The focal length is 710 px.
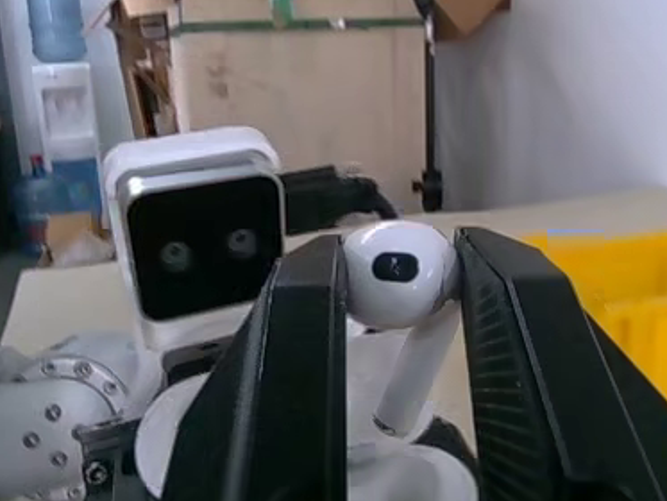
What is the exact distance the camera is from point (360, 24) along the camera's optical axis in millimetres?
1134

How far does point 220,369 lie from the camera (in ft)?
0.233

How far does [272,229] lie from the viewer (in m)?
0.196

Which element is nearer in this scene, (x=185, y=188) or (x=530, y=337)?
(x=530, y=337)

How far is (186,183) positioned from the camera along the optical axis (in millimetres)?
183

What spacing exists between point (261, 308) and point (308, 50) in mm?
1092

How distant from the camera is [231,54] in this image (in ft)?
3.528

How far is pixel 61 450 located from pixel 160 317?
95 millimetres

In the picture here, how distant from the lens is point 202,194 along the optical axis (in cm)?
18.5

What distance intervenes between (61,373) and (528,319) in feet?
0.760

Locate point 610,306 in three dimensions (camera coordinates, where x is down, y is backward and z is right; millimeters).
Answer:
(31, -389, 155)

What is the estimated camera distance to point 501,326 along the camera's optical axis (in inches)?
2.93

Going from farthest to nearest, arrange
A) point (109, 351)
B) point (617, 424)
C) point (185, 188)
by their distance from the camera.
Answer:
point (109, 351), point (185, 188), point (617, 424)

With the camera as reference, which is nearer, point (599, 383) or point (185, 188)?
point (599, 383)

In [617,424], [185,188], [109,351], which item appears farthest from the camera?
[109,351]

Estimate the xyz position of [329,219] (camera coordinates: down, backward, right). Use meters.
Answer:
(-0.010, -0.212, -0.001)

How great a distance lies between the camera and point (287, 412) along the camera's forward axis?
63 mm

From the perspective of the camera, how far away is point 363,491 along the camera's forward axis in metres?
0.125

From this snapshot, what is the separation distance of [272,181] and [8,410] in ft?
0.479

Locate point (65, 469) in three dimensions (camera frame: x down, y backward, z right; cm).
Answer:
(7.8, -26.2, -9.6)

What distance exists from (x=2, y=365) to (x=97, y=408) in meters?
0.046
